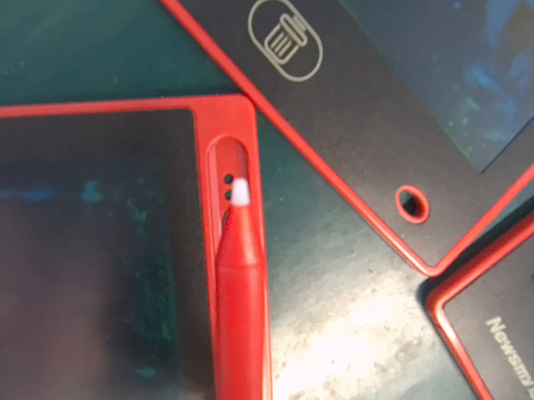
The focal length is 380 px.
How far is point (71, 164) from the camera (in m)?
0.095
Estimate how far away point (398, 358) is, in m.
0.116
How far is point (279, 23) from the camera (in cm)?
9.3
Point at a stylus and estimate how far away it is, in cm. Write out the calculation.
Location: (242, 274)
Opposite edges: (215, 350), (262, 350)
Size in the image = 262 − 215 = 47 px
True size ≈ 1.0 cm
Depth = focal length × true size / size in the image = 380 × 1.0 / 47 = 8.1 cm
